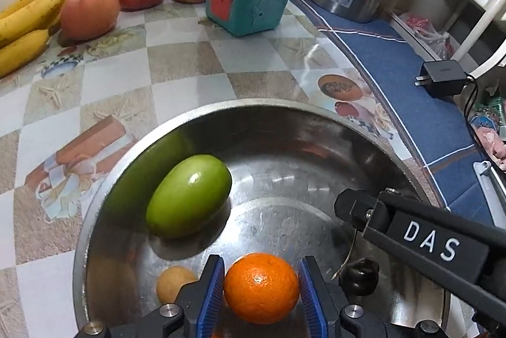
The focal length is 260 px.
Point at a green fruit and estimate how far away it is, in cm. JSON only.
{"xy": [194, 191], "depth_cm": 13.2}
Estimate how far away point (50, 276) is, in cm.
12.2
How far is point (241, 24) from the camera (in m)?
0.231
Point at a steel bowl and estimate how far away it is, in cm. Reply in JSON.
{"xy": [290, 157], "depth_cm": 18.6}
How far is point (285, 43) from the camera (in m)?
0.256
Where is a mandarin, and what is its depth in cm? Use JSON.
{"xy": [259, 284], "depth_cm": 10.5}
